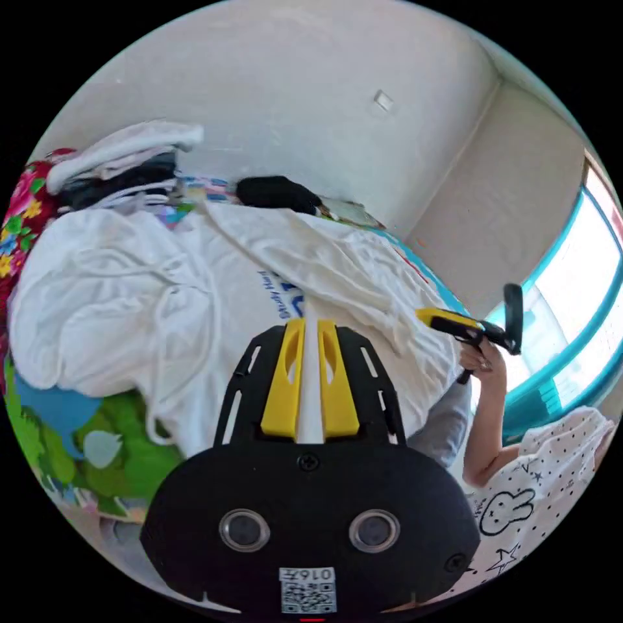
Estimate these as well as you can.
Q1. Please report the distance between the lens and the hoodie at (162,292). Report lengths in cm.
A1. 19.4 centimetres

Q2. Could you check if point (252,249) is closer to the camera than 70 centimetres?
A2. Yes

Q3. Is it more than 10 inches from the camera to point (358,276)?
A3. Yes

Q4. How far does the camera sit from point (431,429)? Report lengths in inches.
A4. 13.6 inches

